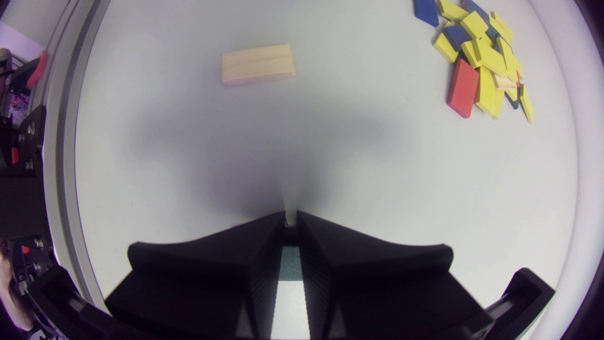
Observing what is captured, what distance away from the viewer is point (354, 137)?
4.69 inches

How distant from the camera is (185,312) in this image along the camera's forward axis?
0.039 m

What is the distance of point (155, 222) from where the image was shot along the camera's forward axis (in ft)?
0.374

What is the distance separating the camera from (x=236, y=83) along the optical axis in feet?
0.375

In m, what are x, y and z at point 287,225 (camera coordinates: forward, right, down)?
(0.116, -0.004, 0.037)

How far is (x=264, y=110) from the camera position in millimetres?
119

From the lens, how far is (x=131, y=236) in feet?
0.370

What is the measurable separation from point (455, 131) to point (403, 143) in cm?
4.9

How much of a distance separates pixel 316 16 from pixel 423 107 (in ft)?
0.306

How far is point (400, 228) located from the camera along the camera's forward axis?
0.117 metres

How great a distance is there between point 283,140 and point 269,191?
0.095 ft

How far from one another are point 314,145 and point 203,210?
74 millimetres

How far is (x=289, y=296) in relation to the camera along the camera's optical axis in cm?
11.4

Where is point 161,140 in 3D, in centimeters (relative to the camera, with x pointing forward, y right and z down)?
(11.6, -8.2, -1.2)
